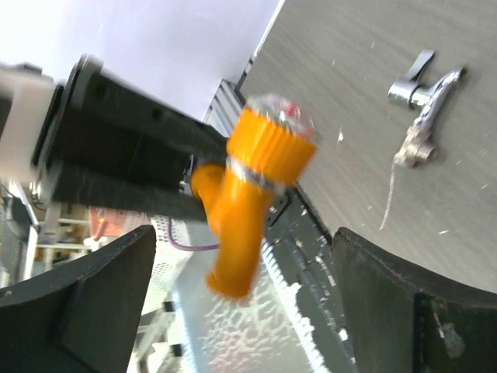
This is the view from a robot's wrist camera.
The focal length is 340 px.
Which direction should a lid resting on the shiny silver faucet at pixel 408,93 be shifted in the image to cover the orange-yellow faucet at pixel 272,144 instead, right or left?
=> left
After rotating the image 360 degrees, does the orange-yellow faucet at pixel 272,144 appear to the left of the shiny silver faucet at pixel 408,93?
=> yes
